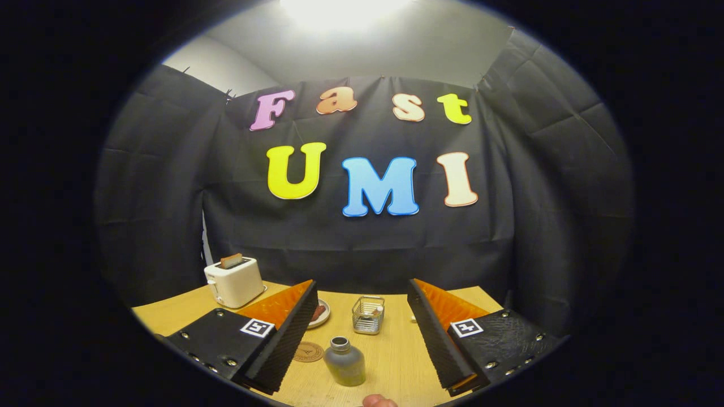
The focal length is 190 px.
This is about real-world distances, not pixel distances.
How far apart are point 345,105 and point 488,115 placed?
2.756ft

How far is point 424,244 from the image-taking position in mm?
762

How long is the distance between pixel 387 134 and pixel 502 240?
79.1 cm

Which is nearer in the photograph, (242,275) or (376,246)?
(242,275)

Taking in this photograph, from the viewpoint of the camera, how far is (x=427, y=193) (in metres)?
0.781

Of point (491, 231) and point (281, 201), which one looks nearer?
point (491, 231)

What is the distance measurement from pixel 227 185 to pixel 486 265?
1.437 metres

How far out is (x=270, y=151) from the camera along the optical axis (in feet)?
2.775

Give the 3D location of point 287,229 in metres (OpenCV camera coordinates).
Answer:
(-0.370, 0.101, 0.814)

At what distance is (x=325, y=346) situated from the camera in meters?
0.318

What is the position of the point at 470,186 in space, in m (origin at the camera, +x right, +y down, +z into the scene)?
(0.482, -0.132, 0.759)

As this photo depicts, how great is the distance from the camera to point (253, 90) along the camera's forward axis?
968mm

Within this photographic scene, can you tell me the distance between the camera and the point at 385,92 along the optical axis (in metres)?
0.851

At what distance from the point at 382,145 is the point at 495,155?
1.939ft

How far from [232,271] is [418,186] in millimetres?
825

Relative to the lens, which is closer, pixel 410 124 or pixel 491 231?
pixel 491 231

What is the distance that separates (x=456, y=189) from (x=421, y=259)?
1.276 feet

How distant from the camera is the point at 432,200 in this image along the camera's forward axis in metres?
0.774

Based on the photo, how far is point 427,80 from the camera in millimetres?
851

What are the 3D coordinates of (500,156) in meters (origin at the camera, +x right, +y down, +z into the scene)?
(0.688, -0.318, 0.727)

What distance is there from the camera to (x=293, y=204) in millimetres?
819
